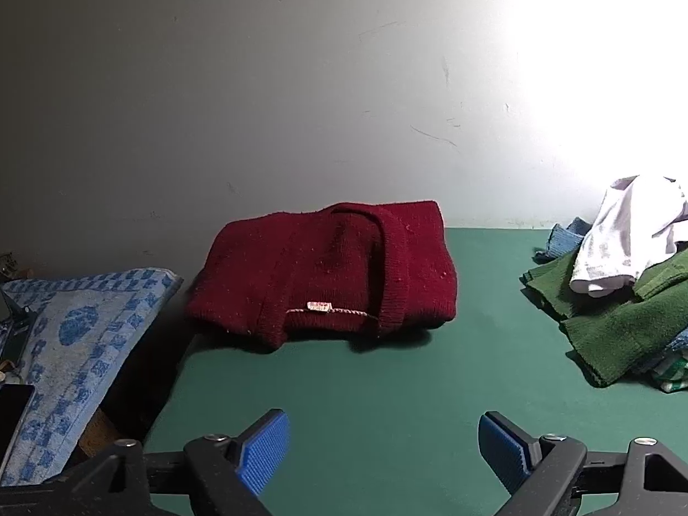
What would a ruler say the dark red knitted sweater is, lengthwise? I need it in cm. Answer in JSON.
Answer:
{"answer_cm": 26.4}
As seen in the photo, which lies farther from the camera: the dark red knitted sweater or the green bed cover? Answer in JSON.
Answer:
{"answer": "dark red knitted sweater"}
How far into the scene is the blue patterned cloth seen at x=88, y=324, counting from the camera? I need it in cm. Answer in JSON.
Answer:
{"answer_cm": 46.8}
